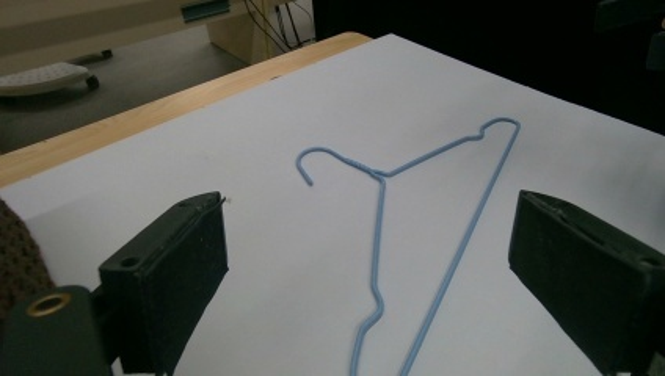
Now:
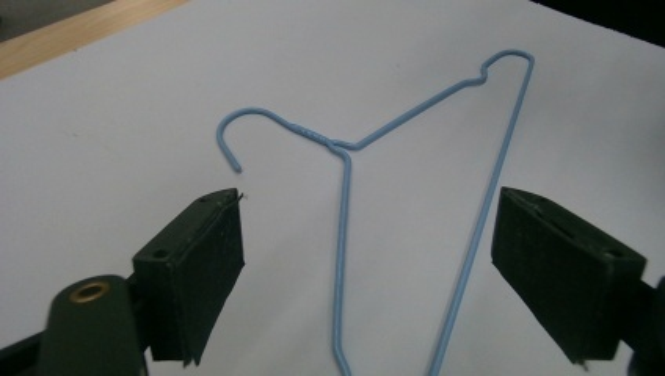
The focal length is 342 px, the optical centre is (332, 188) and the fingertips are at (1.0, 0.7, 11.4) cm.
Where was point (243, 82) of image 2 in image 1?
[313, 131]
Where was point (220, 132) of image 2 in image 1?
[298, 160]
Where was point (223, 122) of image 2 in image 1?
[300, 155]
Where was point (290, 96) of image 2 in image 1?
[345, 141]
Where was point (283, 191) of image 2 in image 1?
[339, 199]
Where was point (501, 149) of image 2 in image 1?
[489, 184]
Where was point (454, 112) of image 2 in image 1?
[458, 156]
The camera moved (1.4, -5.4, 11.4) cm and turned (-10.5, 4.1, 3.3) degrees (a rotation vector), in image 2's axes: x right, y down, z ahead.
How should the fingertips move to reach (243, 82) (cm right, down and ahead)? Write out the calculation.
In image 1: (313, 131)
Lens distortion: small
Corrected for the turn = (313, 131) rotated by (10.5, -4.1, -3.3) degrees = (281, 65)
Shift in x = 281 - 243 = 38 px
Pixels from centre = 281 - 332 = -51 px
Depth = (focal length * move right - pixels from centre * move ahead) / shift = (342 * 1.4 - (-51) * 11.4) / 38 = (478.8 - (-581.4)) / 38 = 1060.2 / 38 = 27.9 cm
Right of the camera = (x - centre x) * depth / focal length = (243 - 332) * 27.9 / 342 = -7.3 cm
Down from the camera = (y - centre y) * depth / focal length = (82 - 188) * 27.9 / 342 = -8.6 cm
Offset = (right, down, depth) - fingertips = (-7.3, -8.6, 27.9) - (1.0, 0.7, 11.4) = (-8.3, -9.3, 16.5) cm
Between the fingers? no
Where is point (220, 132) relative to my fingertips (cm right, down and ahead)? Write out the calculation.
In image 1: (298, 160)
Lens distortion: small
Corrected for the turn = (298, 160) rotated by (10.5, -4.1, -3.3) degrees = (268, 97)
Shift in x = 268 - 220 = 48 px
Pixels from centre = 268 - 332 = -64 px
Depth = (focal length * move right - pixels from centre * move ahead) / shift = (342 * 1.4 - (-64) * 11.4) / 48 = (478.8 - (-729.6)) / 48 = 1208.4 / 48 = 25.2 cm
Right of the camera = (x - centre x) * depth / focal length = (220 - 332) * 25.2 / 342 = -8.3 cm
Down from the camera = (y - centre y) * depth / focal length = (132 - 188) * 25.2 / 342 = -4.1 cm
Offset = (right, down, depth) - fingertips = (-8.3, -4.1, 25.2) - (1.0, 0.7, 11.4) = (-9.3, -4.8, 13.8) cm
Between the fingers? no
